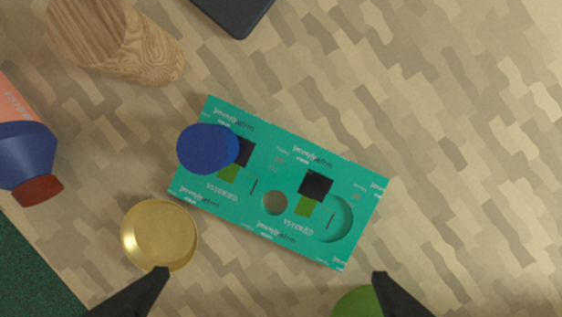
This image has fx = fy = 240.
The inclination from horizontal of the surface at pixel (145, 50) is 90°.
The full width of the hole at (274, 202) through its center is 26 mm.
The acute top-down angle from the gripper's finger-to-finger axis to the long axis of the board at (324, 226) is 24°.
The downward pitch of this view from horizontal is 83°.
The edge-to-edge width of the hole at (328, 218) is 49 mm.
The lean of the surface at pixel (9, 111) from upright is 12°.
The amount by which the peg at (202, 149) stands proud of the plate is 38 mm.
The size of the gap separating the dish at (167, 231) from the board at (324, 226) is 5 mm.
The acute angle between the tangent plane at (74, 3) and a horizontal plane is 0°.
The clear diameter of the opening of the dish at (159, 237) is 75 mm.
